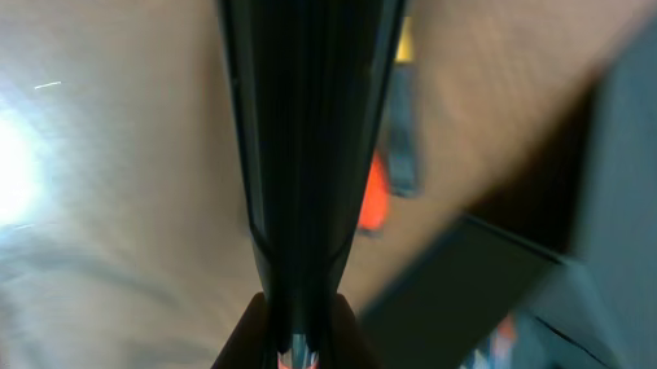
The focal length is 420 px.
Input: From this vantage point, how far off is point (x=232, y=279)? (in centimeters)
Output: around 22.7cm
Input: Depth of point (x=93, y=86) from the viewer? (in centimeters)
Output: around 17.3cm
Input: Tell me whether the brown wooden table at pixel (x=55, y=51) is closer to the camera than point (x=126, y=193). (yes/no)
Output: yes
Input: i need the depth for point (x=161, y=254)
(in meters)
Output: around 0.206m
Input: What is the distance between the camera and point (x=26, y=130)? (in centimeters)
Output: around 16.7cm
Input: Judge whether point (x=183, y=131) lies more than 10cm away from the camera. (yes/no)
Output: yes
